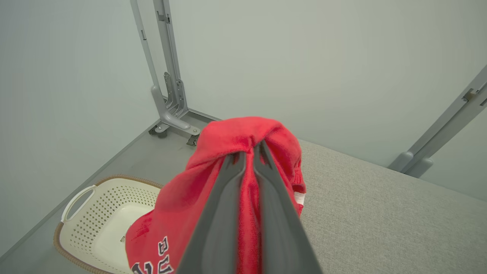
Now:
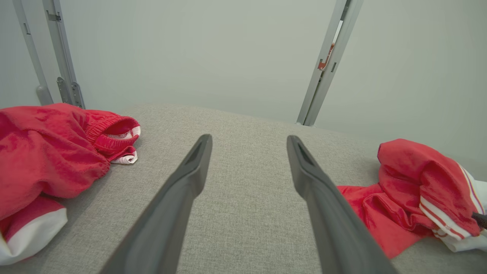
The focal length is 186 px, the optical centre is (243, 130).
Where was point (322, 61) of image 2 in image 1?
[472, 91]
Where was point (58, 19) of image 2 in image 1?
[167, 20]
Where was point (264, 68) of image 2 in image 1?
[386, 88]
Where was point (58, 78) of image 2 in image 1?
[165, 73]
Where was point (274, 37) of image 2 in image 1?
[413, 55]
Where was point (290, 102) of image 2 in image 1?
[407, 130]
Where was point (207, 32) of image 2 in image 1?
[322, 42]
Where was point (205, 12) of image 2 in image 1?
[325, 19]
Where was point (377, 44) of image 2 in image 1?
out of view
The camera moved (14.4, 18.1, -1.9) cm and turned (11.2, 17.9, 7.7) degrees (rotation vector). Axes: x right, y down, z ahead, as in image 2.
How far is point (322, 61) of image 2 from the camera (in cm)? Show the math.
Same point in image 1: (472, 91)
Lens distortion: too large to triangulate
Depth ≈ 66.4 cm
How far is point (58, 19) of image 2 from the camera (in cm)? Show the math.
Same point in image 1: (167, 20)
Lens distortion: too large to triangulate
Depth ≈ 64.6 cm
